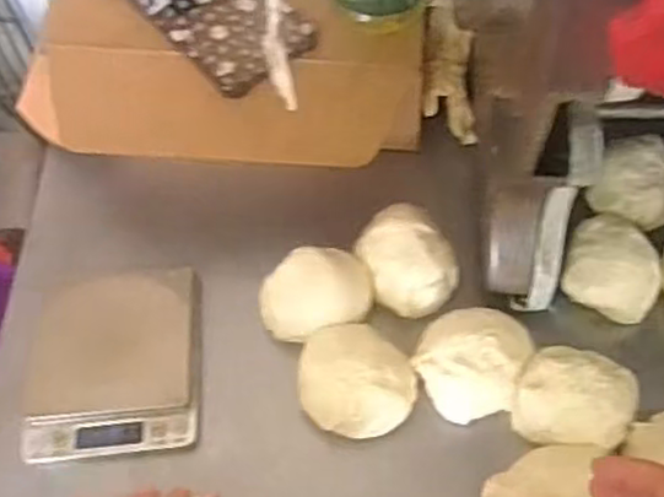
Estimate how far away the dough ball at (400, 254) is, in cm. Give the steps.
Edge pixels: (384, 208), (432, 314)
Actual span ≈ 7.9 cm
Span in pixels = √((432 - 384)² + (314 - 208)²) = 116 px
Focal length ≈ 850 px
Distance from the camera = focal length × actual span / span in pixels = 850 × 7.9 / 116 = 57.9 cm
